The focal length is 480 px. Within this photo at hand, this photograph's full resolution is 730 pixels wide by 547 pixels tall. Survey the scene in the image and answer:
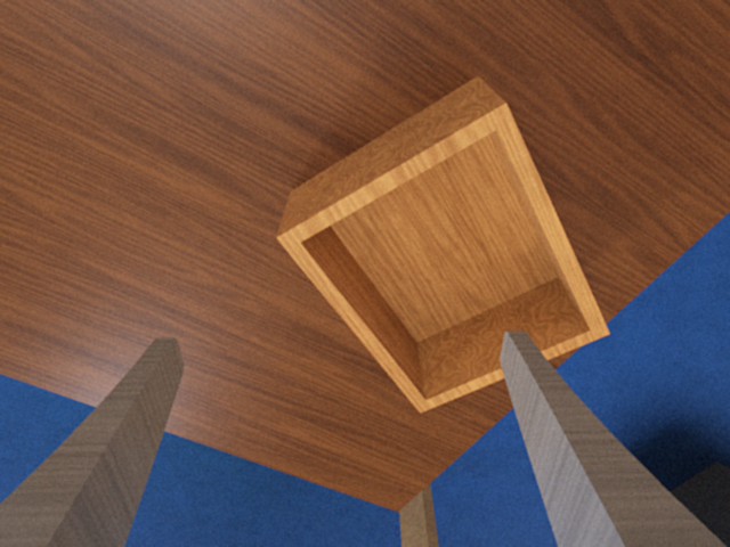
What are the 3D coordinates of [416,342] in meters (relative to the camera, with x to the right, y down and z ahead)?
(0.030, 0.040, 0.278)

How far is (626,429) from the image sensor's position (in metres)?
1.558

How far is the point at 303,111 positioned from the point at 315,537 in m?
2.013

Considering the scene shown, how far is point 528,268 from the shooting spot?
252 mm

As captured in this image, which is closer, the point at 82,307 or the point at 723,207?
the point at 723,207

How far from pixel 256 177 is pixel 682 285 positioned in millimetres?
1355

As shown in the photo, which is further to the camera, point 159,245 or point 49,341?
point 49,341

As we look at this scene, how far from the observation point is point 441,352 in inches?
10.27

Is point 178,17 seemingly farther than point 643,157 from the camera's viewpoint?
No

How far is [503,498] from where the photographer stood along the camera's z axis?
1.758 meters

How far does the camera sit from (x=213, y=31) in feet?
0.635

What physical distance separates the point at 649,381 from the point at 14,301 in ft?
5.258

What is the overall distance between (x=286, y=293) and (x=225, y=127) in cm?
9.2

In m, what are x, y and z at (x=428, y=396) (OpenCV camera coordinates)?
(0.032, 0.062, 0.243)

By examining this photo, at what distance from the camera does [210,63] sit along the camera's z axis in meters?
0.200

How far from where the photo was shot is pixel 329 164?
224mm

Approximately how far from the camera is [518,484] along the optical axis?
1714 mm
